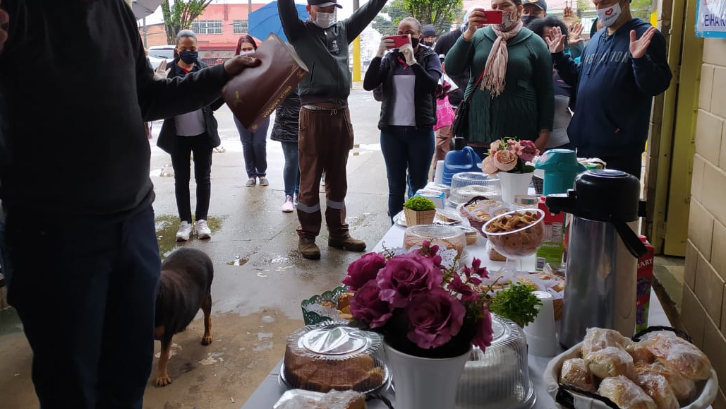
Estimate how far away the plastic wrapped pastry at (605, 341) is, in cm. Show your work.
Opposite edges: (581, 350), (629, 339)
Actual span ≈ 9.3 cm
Span in pixels = √((629 - 581)² + (350 - 339)²) = 49 px
Focal length ≈ 590 px
Distance from the camera = focal length · actual span / span in pixels = 590 · 9.3 / 49 = 112.0 cm
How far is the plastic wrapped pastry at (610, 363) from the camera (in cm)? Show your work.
Opposite edges: (584, 362), (634, 364)
Actual span ≈ 8.6 cm
Span in pixels = √((634 - 584)² + (364 - 362)²) = 50 px
Distance from the camera = focal length · actual span / span in pixels = 590 · 8.6 / 50 = 101.5 cm
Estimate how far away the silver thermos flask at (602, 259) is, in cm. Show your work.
Opposite edges: (609, 169), (626, 336)
Actual span ≈ 37.1 cm
Span in pixels = √((626 - 609)² + (336 - 169)²) = 168 px
Distance from the camera = focal length · actual span / span in pixels = 590 · 37.1 / 168 = 130.3 cm
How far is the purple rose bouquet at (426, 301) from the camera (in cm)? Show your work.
Opposite edges: (349, 301), (490, 301)
Actual span ≈ 22.5 cm
Span in pixels = 490 - 349 = 141 px
Distance from the camera = focal length · actual span / span in pixels = 590 · 22.5 / 141 = 94.1 cm
